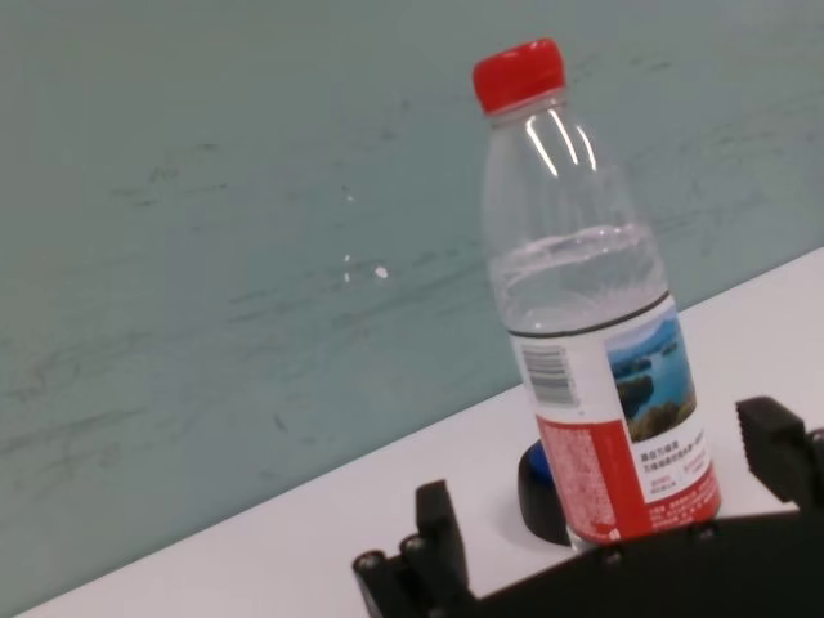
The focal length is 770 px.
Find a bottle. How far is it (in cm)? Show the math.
Pixel: (587, 312)
Endpoints: (501, 315), (661, 267)
Apparent size = sqrt((661 - 501)**2 + (315 - 267)**2) = 167 px
Actual size ~ 6.2 cm
Depth = focal length * actual size / apparent size = 770 * 6.2 / 167 = 28.6 cm
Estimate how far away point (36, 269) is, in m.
0.479
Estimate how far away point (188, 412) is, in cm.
52.5
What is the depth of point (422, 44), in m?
0.563
